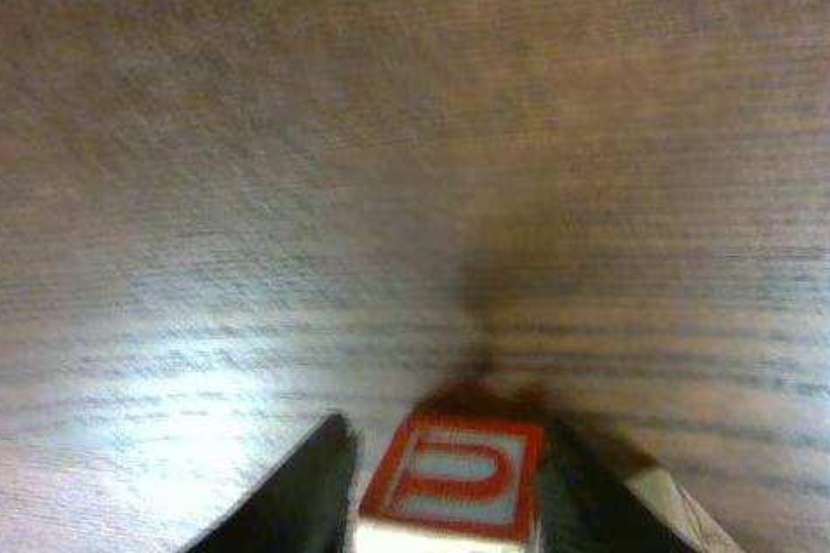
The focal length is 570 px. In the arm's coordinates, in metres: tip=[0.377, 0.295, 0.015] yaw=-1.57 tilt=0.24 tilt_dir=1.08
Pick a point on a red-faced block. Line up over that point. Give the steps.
Red-faced block: pixel (449, 501)
Going straight down, the gripper lands at: (440, 445)
Error right in the image: about 0.003 m
Error up in the image: about -0.004 m
Image right, in the arm's axes = (cos(yaw), sin(yaw)) = (cos(-1.57), sin(-1.57)) = (0.001, -1.000)
Image up, in the arm's axes = (-sin(yaw), cos(yaw)) = (1.000, 0.001)
Move = error right * image right + error up * image up = 0.003 * (0.001, -1.000) + (-0.004) * (1.000, 0.001) = (-0.004, -0.003) m
New position = tip + move = (0.377, 0.295) + (-0.004, -0.003) = (0.373, 0.292) m
Distance to move = sqrt((-0.004)^2 + (-0.003)^2) = 0.005 m
Already lined up (within 0.02 m)? 0.005 < 0.02, so yes
